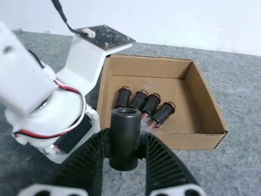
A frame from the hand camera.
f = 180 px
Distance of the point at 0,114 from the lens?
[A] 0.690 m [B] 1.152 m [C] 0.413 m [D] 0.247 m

[D]

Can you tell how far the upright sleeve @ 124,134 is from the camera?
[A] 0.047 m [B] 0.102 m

[B]

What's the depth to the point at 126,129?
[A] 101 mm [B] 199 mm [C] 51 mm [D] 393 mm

[A]

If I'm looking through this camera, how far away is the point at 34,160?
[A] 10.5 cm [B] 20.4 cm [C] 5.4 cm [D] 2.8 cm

[B]

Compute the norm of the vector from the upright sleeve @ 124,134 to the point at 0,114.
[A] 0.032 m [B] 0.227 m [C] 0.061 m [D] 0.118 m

[B]

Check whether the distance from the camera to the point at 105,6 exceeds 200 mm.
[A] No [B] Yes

[B]

